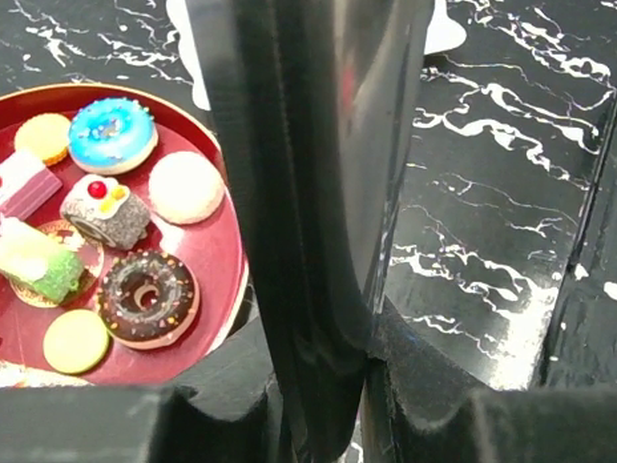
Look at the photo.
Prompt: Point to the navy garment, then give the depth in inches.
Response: navy garment not visible

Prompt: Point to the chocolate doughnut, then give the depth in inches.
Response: (146, 297), 16.1 inches

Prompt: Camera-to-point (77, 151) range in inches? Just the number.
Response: 17.9

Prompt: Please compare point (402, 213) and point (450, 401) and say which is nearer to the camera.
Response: point (450, 401)

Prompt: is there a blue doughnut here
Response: yes

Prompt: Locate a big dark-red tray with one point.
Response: (209, 257)

